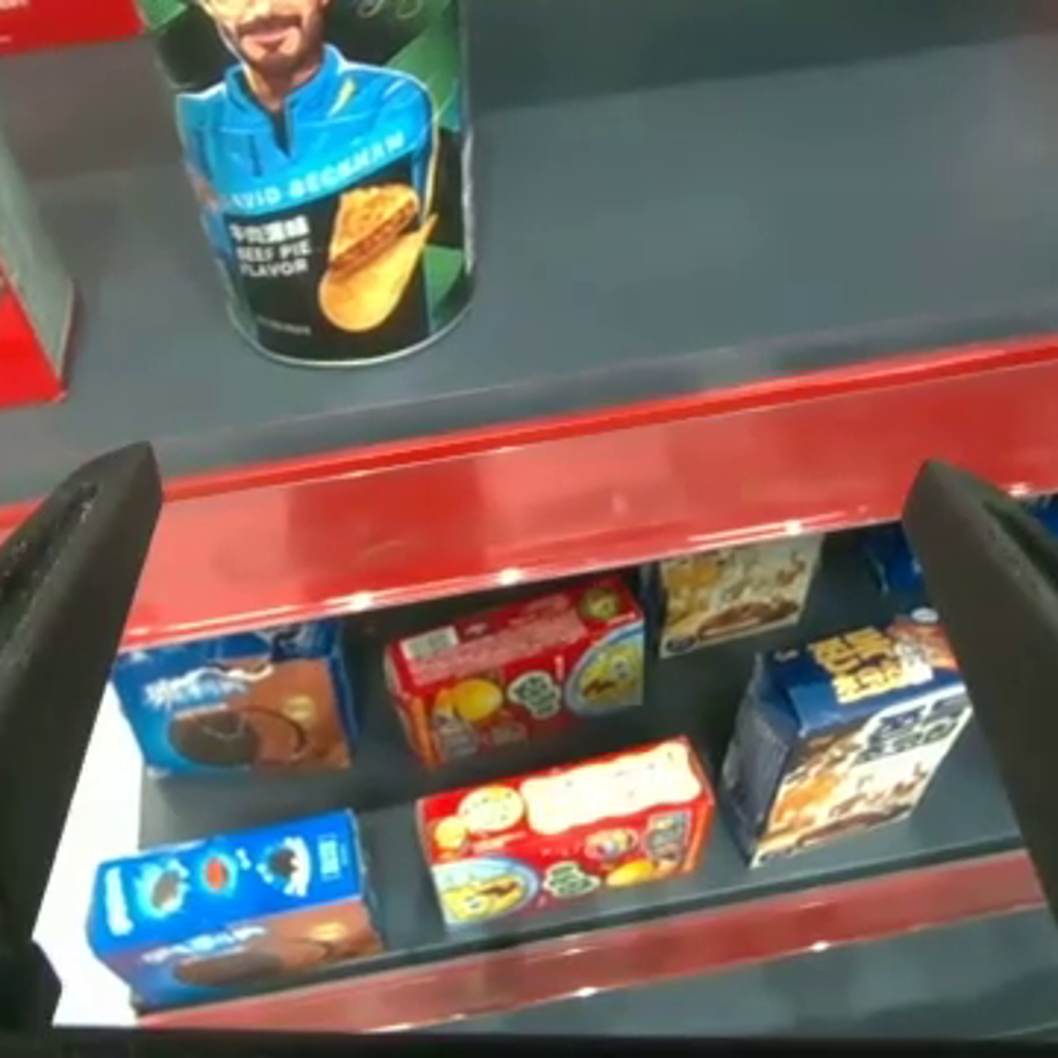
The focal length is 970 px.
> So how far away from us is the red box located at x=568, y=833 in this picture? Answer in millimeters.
approximately 466 mm
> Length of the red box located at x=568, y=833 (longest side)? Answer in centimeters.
approximately 14.3 cm
